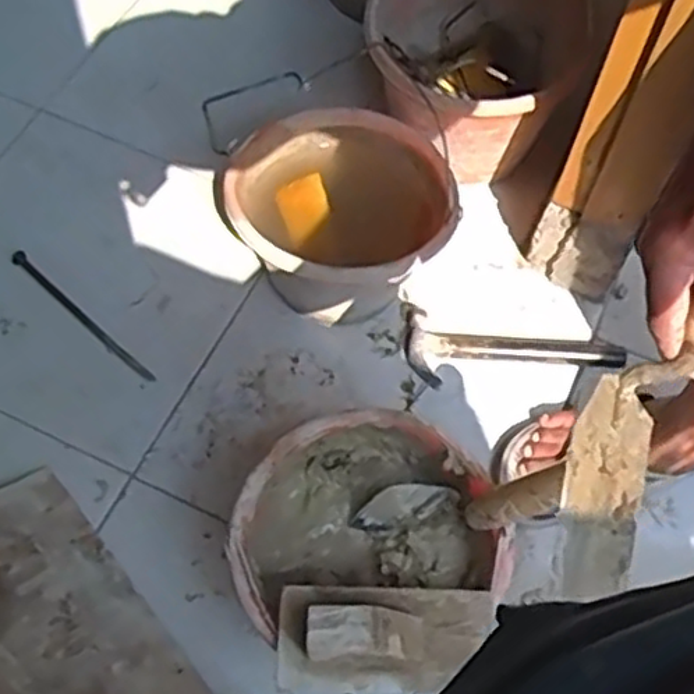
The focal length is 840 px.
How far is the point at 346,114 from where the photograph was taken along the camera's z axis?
98.7 centimetres

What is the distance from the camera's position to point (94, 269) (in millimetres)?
1083

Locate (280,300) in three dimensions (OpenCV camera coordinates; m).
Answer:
(-0.082, -0.057, 1.046)

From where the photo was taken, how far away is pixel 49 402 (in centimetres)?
97.1

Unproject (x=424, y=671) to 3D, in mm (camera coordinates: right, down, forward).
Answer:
(63, 265, 679)

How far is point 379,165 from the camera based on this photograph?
3.283 feet

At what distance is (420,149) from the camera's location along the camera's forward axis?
3.261 feet

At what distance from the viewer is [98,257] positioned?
109.1 centimetres

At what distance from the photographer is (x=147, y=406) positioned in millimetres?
970

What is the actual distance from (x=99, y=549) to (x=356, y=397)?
1.084 ft

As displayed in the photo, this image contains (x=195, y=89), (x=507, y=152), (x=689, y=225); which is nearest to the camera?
(x=689, y=225)

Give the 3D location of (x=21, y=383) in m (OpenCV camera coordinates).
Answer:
(-0.381, 0.043, 0.981)

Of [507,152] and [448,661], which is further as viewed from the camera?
[507,152]

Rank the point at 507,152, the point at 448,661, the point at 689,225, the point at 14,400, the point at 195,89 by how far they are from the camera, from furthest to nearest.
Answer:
the point at 195,89, the point at 507,152, the point at 14,400, the point at 448,661, the point at 689,225

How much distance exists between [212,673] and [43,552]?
8.48 inches

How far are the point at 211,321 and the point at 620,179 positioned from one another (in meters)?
0.49

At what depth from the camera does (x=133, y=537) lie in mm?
890

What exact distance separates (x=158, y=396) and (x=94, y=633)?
0.909 ft

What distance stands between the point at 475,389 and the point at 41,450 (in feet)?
1.64

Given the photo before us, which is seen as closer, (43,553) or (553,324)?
(43,553)

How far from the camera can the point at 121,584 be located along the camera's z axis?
852mm

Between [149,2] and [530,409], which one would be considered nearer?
[530,409]

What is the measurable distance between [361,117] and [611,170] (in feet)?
0.96
